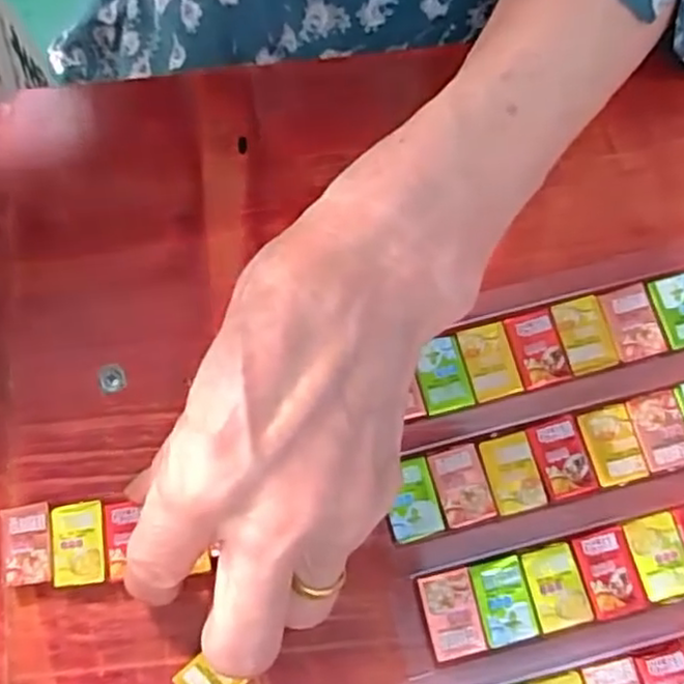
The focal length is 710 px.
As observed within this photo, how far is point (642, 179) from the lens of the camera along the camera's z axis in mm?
263

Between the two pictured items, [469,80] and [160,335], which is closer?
[469,80]

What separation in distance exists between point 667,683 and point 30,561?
20.2cm

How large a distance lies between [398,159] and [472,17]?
0.126 m

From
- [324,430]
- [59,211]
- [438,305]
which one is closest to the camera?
[324,430]

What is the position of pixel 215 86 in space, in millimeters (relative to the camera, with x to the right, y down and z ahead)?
(-48, -96, 279)

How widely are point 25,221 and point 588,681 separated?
25.0 cm

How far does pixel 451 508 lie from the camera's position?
222mm

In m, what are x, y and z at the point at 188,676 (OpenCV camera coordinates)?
(-0.047, 0.103, 0.211)

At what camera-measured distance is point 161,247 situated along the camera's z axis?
262 millimetres

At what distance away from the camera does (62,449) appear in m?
0.245

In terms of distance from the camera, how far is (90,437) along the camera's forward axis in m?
0.246

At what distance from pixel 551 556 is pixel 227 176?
177 mm

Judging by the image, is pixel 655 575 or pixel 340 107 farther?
pixel 340 107

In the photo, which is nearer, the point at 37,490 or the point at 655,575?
the point at 655,575

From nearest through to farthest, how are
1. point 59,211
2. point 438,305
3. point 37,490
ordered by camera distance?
point 438,305, point 37,490, point 59,211

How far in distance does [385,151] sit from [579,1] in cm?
8.2

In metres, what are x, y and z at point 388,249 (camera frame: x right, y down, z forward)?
(0.013, -0.024, 0.193)

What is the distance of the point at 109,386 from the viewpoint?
0.250 meters

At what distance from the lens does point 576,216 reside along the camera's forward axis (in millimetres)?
264

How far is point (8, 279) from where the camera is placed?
0.863 feet

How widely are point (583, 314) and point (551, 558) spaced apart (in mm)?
82

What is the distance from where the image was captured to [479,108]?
0.208m
